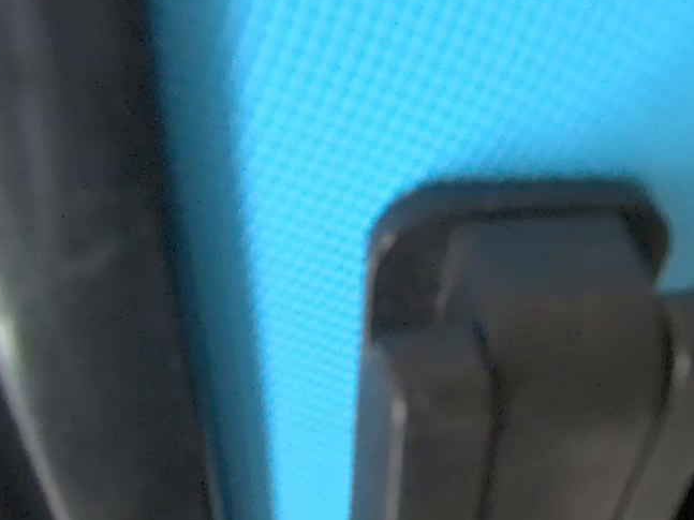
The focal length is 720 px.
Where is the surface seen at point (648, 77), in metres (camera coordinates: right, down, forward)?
(0.021, -0.012, 0.049)

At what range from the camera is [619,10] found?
48mm

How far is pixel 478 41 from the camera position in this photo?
49 millimetres

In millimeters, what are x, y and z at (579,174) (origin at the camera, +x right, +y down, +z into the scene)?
(17, -6, 52)

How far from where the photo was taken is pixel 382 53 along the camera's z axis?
0.05 metres

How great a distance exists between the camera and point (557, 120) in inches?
1.98

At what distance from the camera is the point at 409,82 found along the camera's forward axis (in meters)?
0.05

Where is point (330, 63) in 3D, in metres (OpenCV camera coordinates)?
(-0.001, -0.012, 0.050)

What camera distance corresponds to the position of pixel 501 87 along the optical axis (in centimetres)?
5.0

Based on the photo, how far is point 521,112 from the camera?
0.05 m

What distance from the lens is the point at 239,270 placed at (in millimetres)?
57

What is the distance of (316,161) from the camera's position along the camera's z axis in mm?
53
